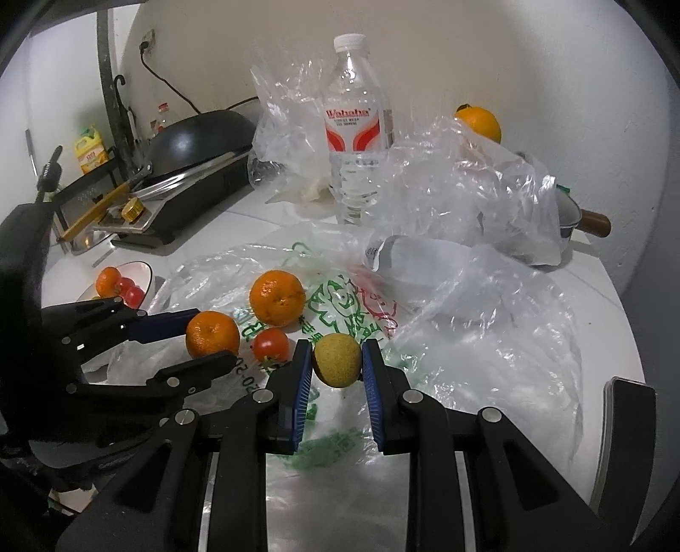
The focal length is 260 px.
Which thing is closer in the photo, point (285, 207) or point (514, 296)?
point (514, 296)

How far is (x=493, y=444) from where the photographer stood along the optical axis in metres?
0.051

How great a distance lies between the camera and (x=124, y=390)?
0.294 feet

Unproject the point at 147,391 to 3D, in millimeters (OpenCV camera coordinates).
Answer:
(-94, 57, 97)

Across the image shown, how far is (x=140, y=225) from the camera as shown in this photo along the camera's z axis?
294mm

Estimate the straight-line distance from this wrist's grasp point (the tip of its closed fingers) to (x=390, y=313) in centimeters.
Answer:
6.5

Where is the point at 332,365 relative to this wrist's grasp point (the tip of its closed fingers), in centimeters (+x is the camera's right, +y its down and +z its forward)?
(-0.3, 0.2, -1.8)

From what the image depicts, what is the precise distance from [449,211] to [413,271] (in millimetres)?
48

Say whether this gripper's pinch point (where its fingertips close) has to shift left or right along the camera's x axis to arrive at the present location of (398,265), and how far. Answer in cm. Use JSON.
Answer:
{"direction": "right", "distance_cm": 3.9}

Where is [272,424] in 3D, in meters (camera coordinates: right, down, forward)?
(-0.020, 0.045, 0.070)

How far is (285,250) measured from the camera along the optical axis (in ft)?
0.780

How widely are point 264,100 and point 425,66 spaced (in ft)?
1.147

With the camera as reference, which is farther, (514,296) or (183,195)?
(183,195)

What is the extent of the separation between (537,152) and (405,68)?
317 millimetres

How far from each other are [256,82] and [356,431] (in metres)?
0.380

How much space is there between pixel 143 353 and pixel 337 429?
0.184m

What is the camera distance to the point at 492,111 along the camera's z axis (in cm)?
36.6

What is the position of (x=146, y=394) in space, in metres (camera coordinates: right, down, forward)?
(-0.094, 0.058, 0.095)

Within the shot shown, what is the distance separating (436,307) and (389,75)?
0.504 m

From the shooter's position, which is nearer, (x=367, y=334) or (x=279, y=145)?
(x=367, y=334)

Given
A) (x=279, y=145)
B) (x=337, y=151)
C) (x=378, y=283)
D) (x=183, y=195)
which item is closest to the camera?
(x=378, y=283)

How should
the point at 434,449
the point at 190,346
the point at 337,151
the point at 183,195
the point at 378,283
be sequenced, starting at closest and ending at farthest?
the point at 434,449
the point at 190,346
the point at 378,283
the point at 337,151
the point at 183,195

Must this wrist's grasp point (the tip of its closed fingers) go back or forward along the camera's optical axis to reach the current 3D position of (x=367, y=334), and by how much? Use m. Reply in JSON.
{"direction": "forward", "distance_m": 0.059}

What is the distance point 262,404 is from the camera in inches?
2.92

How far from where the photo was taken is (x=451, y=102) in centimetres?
39.5

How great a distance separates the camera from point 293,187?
0.395 metres

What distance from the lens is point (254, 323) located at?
22.0cm
